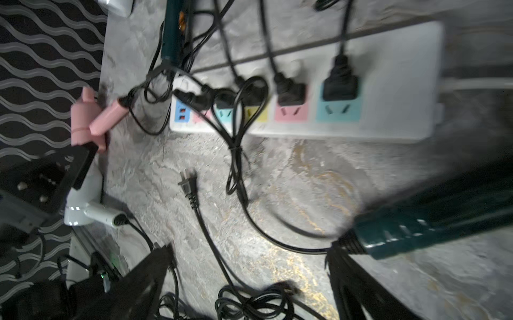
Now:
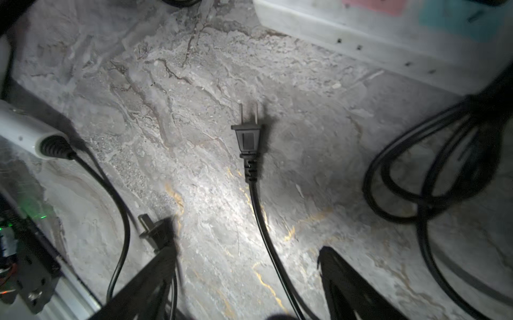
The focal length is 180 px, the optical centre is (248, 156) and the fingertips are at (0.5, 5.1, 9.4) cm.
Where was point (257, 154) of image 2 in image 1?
[194, 193]
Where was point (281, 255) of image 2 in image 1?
[217, 246]
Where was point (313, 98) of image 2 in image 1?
[210, 157]
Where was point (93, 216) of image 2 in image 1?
[140, 255]
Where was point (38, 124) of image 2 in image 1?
[113, 210]
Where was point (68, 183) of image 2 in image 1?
[128, 239]
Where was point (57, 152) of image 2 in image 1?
[120, 222]
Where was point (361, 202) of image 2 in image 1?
[240, 202]
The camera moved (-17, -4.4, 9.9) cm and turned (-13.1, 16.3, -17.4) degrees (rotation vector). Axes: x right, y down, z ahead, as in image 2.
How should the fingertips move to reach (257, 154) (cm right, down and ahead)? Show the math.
Same point in image 1: (194, 193)
Lens distortion: small
Corrected for the turn = (194, 193) rotated by (13.1, -16.3, 17.4) degrees = (129, 125)
Shift in x = 129 - 257 = -128 px
Pixels from centre = 129 - 248 = -119 px
Depth = (focal length * move right - pixels from centre * move ahead) / shift = (180 * (-17) - (-119) * 9.9) / (-128) = (-3060 - (-1178.1)) / (-128) = -1881.9 / (-128) = 14.7 cm
Right of the camera = (x - centre x) * depth / focal length = (257 - 248) * 14.7 / 180 = 0.7 cm
Down from the camera = (y - centre y) * depth / focal length = (154 - 156) * 14.7 / 180 = -0.2 cm
From the fingertips = (right, down, depth) - fingertips = (0.7, -0.2, 14.7) - (0.5, 5.1, 9.4) = (0.2, -5.3, 5.3) cm
Would closing now pinch that exact spot? no
